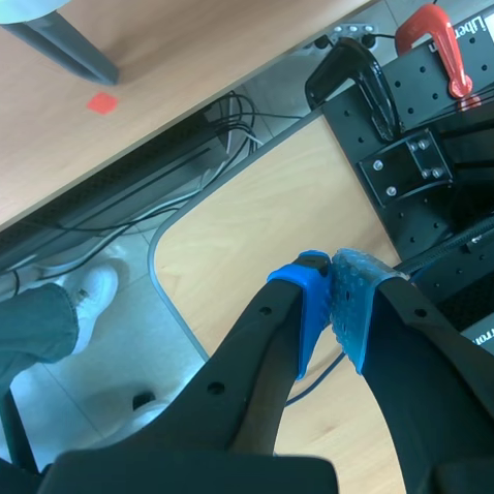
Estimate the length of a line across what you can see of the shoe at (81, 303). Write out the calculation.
Real size ≈ 8.2 cm
Endpoints: (71, 298), (99, 313)
Size in the image = sqrt((99 - 71)^2 + (313 - 298)^2) = 32 px
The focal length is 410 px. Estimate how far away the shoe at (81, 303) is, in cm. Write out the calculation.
Distance from the camera = focal length * real size / size in the image = 410 * 8.2 / 32 = 105.1 cm
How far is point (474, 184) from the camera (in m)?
0.400
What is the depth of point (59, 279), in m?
1.121
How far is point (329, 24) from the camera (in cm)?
41.7
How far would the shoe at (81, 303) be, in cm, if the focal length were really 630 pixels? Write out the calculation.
Distance from the camera = focal length * real size / size in the image = 630 * 8.2 / 32 = 161.4 cm
